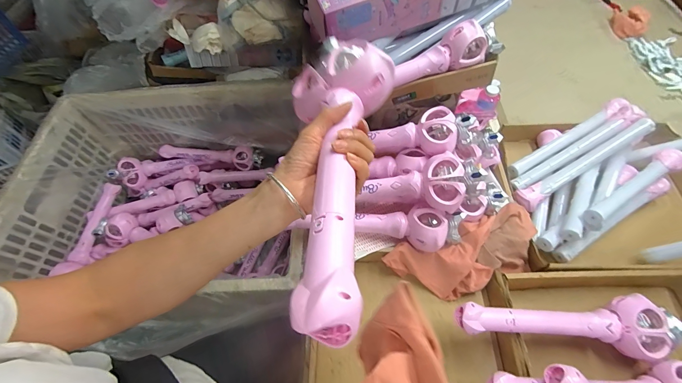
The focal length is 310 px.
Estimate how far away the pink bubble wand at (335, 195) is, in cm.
29.9
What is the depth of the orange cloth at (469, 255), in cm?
60.2
